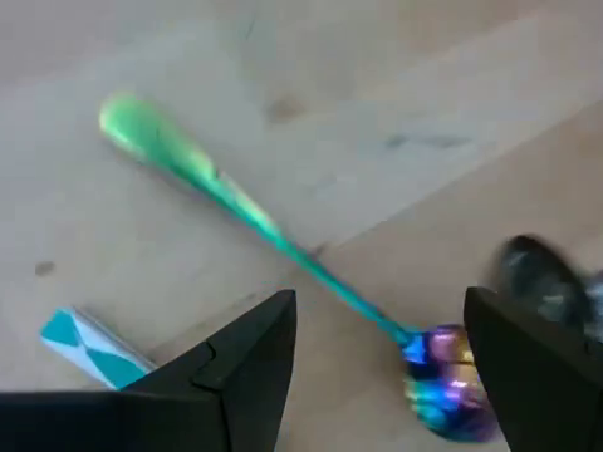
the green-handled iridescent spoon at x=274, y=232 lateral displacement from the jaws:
32 mm left
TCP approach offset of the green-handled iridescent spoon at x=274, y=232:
32 mm
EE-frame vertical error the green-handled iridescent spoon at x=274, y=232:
8 mm up
